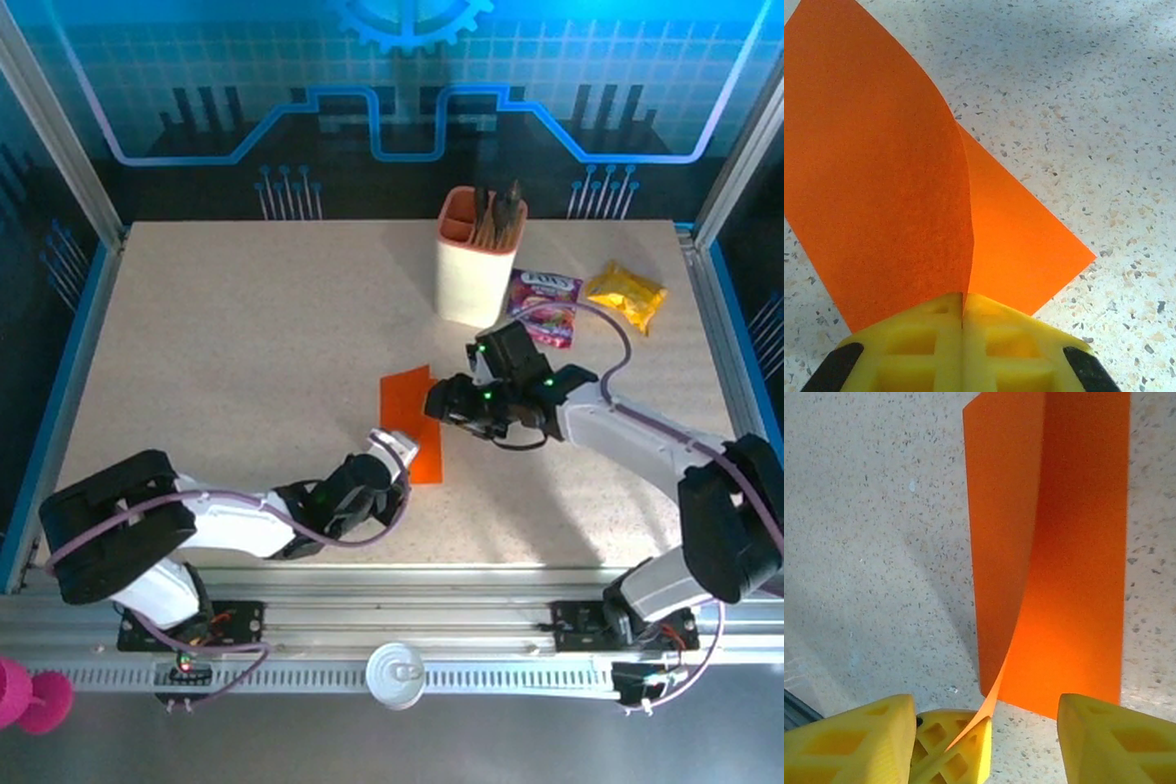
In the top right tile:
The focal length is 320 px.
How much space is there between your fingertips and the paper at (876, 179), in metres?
0.084 m.
